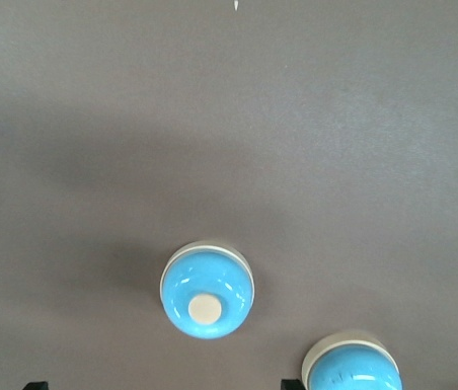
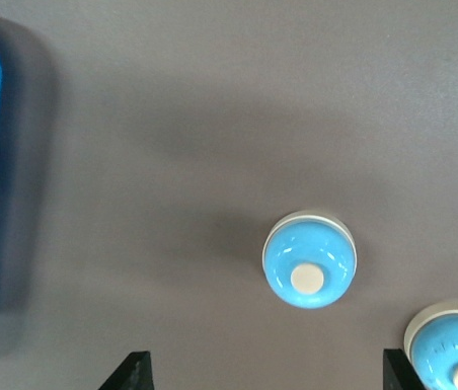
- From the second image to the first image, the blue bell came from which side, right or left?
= right
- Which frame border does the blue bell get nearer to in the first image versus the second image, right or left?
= left
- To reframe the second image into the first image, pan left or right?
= right
